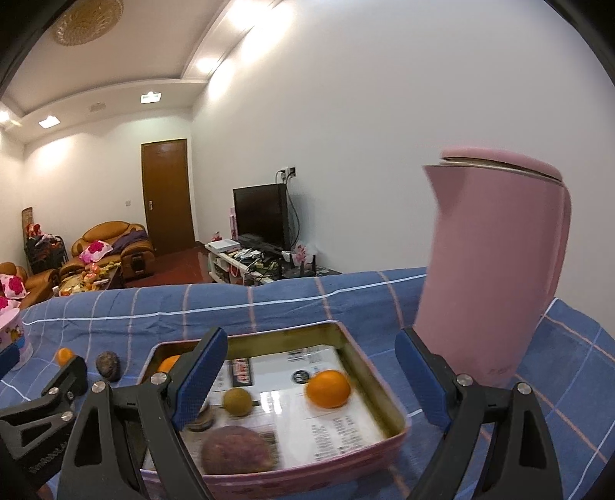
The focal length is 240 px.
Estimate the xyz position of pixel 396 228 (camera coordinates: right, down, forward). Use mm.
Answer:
(407, -173, 1058)

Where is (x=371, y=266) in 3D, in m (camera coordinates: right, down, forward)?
(0.328, 0.007, 1.231)

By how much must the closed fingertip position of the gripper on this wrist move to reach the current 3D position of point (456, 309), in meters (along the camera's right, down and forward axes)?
(0.119, 0.000, 0.036)

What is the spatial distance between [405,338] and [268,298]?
8.20 inches

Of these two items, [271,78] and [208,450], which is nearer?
[208,450]

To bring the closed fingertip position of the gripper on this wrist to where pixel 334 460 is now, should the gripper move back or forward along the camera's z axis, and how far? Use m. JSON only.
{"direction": "back", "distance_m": 0.033}

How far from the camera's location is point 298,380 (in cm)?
21.9

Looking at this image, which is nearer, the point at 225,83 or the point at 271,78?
the point at 271,78

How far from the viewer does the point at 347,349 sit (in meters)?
0.221

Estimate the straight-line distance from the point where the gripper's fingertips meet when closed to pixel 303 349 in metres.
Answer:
0.137

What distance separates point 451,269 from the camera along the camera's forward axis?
0.166m

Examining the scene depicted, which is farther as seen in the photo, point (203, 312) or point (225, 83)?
point (225, 83)

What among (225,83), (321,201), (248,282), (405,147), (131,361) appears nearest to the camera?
(131,361)

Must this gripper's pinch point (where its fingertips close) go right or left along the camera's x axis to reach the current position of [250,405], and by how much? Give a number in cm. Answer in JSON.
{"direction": "left", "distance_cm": 5.3}

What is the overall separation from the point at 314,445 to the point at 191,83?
413.1 cm

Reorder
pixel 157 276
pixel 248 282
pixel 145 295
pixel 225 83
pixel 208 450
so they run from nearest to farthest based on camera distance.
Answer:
1. pixel 208 450
2. pixel 145 295
3. pixel 248 282
4. pixel 225 83
5. pixel 157 276

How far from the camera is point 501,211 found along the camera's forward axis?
0.370ft

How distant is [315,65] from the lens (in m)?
1.113

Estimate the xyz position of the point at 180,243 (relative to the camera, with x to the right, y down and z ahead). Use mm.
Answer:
(-2387, -395, 3910)

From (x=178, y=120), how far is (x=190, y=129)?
31.7 centimetres

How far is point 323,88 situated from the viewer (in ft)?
3.724

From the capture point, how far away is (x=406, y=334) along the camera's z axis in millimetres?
101

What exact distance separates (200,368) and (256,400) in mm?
143

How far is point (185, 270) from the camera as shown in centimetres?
295.1

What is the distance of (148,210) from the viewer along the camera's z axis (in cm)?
335.3

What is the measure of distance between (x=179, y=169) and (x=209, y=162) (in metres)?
1.205

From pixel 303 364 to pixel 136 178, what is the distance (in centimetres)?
441.4
